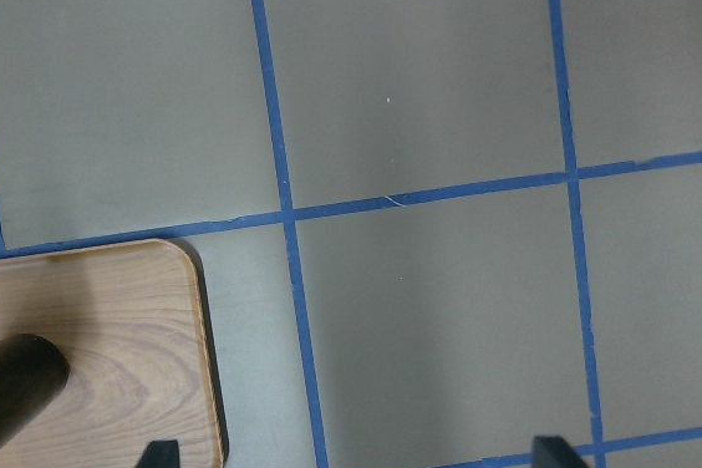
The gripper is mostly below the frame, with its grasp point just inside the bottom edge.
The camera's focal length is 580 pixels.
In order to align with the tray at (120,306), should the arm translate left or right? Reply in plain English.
Left.
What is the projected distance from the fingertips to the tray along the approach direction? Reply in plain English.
Roughly 0.323 m.
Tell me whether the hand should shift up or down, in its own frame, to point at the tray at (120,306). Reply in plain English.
The gripper should go down.
